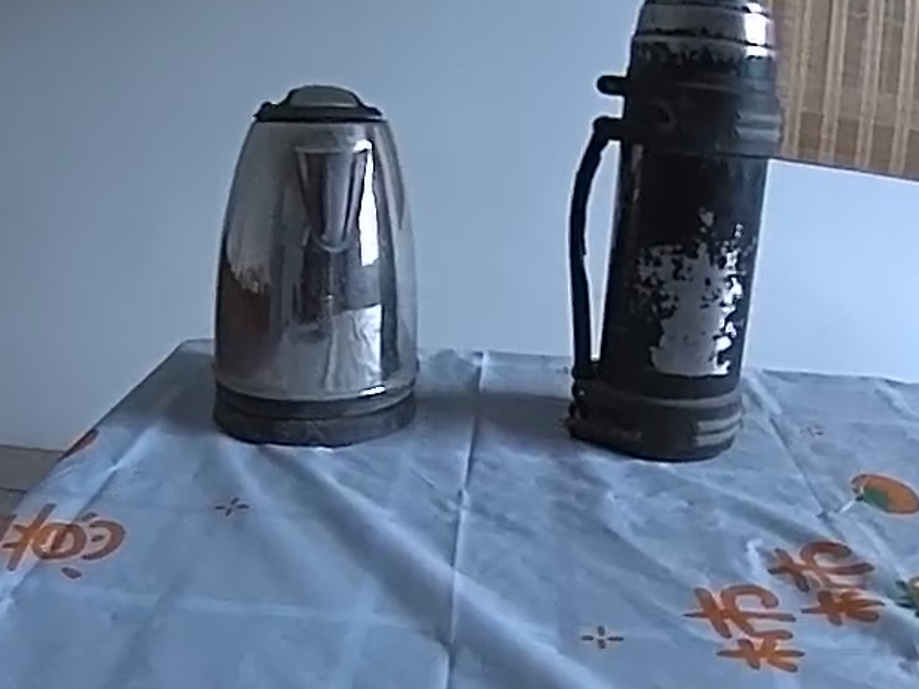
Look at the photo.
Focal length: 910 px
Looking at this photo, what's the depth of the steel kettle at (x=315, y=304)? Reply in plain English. 616 mm or so.
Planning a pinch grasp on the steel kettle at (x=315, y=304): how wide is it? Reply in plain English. 142 mm or so.
